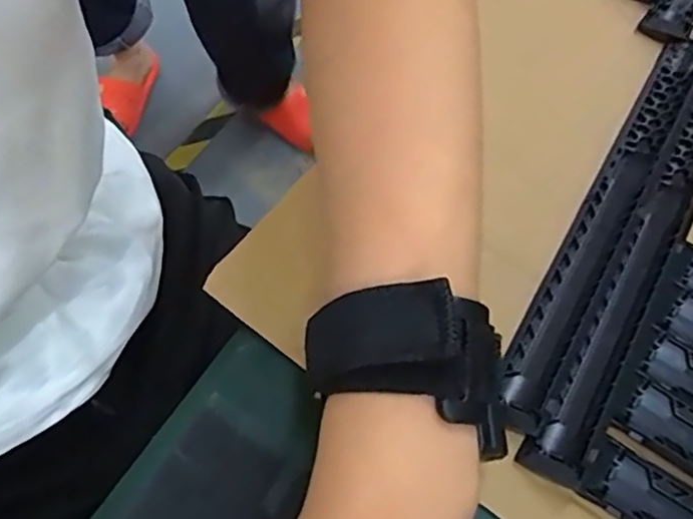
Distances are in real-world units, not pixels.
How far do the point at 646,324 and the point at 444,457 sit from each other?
0.141m

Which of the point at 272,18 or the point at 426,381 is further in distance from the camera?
the point at 272,18

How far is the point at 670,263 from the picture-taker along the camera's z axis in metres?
0.283

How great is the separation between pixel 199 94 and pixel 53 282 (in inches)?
34.61

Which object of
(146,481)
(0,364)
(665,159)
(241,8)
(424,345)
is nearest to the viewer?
(424,345)

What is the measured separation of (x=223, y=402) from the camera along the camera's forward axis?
0.861 feet

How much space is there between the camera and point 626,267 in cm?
29.0

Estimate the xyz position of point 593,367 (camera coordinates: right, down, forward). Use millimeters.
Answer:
(100, 44, 267)

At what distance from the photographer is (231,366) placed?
0.268 meters

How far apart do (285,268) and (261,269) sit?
10 millimetres

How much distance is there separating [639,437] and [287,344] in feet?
0.469

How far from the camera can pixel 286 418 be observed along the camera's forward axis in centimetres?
25.7

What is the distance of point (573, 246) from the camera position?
292 millimetres

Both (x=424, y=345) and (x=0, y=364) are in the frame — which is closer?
(x=424, y=345)

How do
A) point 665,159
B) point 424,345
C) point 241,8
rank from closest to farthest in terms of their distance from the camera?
1. point 424,345
2. point 665,159
3. point 241,8

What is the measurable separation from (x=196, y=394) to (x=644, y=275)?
0.656 ft

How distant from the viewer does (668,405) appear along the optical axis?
257mm

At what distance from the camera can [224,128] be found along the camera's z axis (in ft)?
3.967

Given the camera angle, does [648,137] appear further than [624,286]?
Yes

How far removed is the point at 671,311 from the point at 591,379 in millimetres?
47

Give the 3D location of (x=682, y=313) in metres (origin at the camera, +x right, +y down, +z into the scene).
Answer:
(0.140, 0.022, 0.275)

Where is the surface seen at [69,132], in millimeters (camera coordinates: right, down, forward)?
(-107, -49, 244)

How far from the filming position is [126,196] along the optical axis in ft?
1.183
